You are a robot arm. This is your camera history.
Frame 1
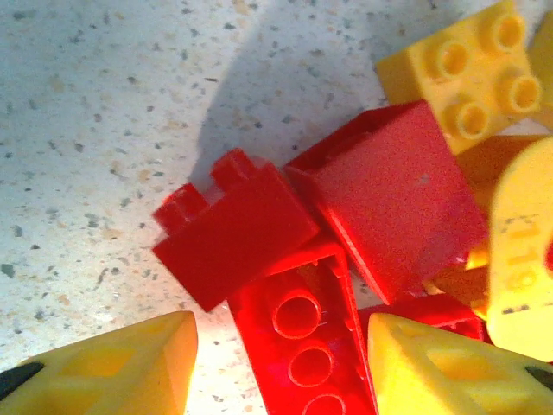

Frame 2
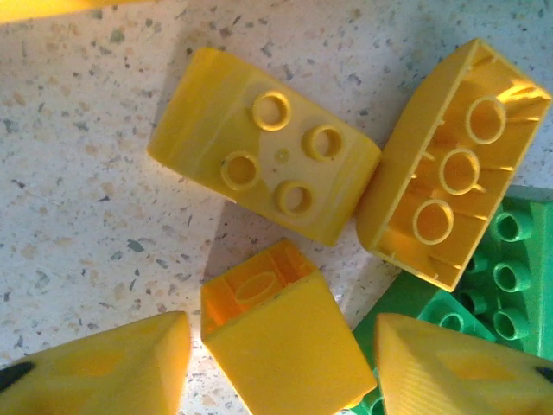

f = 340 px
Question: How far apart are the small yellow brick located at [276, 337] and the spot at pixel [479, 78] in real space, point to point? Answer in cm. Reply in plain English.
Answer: That's roughly 9.1 cm.

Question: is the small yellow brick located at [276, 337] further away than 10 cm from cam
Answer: No

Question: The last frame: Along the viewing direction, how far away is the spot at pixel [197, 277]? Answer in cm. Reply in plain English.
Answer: It's about 10.5 cm away.

